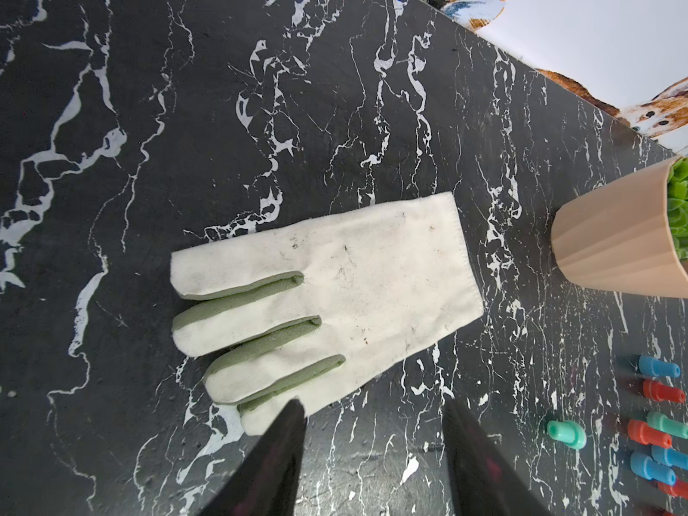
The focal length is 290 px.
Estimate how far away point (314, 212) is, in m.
0.247
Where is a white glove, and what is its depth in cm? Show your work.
Pixel: (331, 285)
Endpoints: (182, 352), (473, 273)
Size in the image = sqrt((473 - 182)^2 + (352 - 273)^2) = 302 px
True size: about 25.7 cm
Distance = focal length * true size / size in the image = 290 * 25.7 / 302 = 24.7 cm
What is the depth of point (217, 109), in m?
0.224
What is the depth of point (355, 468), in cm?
23.4
